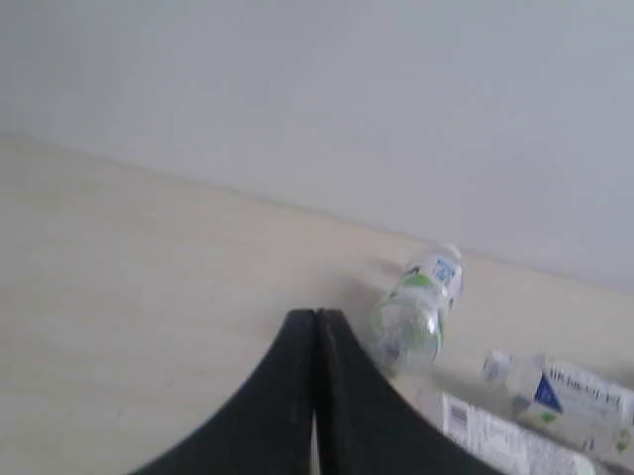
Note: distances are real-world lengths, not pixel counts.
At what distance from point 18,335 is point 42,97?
1.221ft

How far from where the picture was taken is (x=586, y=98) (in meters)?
0.656

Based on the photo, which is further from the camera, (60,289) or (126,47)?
(126,47)

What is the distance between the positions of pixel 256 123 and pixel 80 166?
9.03 inches

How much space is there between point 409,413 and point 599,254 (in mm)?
824

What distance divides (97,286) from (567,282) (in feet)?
2.152

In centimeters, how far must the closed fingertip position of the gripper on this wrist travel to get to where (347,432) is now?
5.2

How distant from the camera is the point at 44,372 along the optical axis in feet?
1.109

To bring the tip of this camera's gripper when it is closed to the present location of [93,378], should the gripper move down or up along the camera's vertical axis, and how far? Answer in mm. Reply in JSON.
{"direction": "down", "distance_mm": 82}

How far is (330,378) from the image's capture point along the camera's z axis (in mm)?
85

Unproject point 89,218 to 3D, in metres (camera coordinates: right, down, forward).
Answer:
(-0.241, 0.003, 0.524)

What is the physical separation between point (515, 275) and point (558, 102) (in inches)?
9.72

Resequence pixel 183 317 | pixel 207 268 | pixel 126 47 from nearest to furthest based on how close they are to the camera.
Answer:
pixel 183 317, pixel 207 268, pixel 126 47

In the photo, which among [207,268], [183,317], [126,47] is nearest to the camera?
[183,317]

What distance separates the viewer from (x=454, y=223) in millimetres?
741

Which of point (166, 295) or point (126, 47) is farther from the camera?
point (126, 47)

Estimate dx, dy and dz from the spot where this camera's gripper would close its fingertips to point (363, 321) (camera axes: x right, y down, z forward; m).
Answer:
(0.047, 0.076, 0.378)

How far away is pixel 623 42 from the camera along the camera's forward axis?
2.033 feet

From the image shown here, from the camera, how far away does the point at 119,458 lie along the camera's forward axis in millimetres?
299

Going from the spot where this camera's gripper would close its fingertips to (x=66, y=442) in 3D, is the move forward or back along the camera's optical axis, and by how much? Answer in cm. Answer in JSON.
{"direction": "forward", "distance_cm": 17.9}

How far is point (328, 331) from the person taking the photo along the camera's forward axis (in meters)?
0.102

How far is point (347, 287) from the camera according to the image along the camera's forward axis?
0.546 m

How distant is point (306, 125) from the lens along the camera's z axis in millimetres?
655

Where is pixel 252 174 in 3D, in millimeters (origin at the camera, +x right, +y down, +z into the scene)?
(-89, -58, 684)

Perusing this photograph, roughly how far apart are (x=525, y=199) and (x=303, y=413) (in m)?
0.725

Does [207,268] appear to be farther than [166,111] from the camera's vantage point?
No

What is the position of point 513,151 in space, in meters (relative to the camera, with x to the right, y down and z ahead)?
(0.279, -0.090, 0.690)
